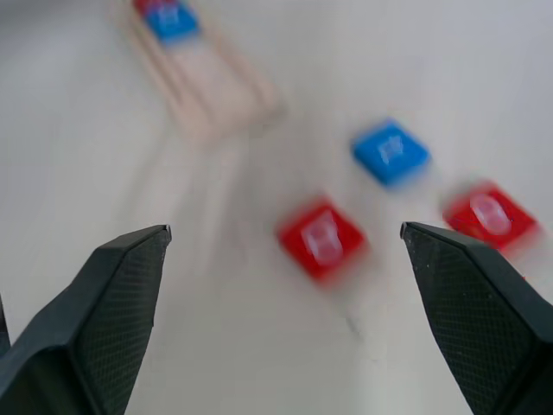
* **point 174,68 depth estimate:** 247 mm
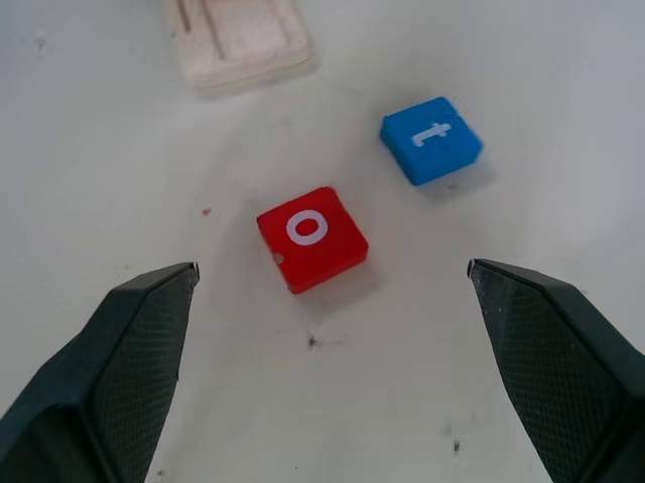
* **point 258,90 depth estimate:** 195 mm
